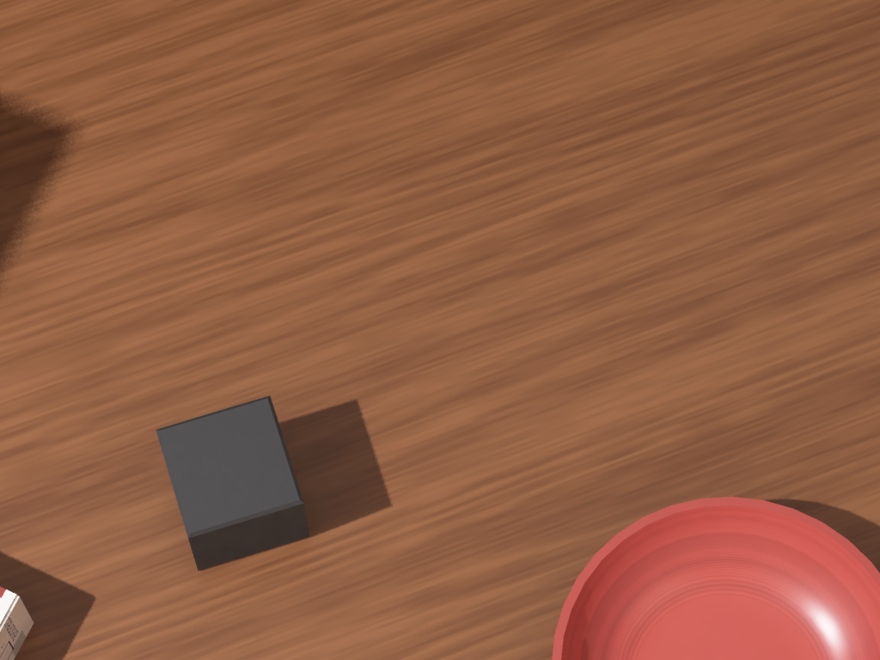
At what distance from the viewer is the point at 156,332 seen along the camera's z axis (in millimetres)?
955

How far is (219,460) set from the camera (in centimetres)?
89.5

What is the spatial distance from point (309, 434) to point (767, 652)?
0.176 metres

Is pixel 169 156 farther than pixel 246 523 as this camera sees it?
Yes

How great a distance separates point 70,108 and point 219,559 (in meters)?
0.185

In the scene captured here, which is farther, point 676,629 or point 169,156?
point 169,156

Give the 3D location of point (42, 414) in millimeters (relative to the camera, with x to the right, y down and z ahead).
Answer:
(-140, 30, 943)

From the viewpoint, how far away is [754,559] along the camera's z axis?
912 millimetres

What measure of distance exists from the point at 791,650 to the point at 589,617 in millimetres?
70

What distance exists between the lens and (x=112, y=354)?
3.122 feet

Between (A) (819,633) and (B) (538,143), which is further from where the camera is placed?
(B) (538,143)

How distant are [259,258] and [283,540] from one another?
10.9cm

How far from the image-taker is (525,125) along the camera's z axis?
0.984 m

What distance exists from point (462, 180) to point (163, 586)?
184mm

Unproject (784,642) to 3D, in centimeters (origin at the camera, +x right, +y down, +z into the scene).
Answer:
(11.6, 10.6, 90.8)

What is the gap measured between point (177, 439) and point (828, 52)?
0.287m

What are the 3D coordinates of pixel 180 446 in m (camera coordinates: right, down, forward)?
(-0.087, 0.039, 0.896)

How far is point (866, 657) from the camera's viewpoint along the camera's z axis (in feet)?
2.944

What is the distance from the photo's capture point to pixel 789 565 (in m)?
0.910

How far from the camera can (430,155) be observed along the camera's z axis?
3.215ft

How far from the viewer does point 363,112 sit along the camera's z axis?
987 millimetres
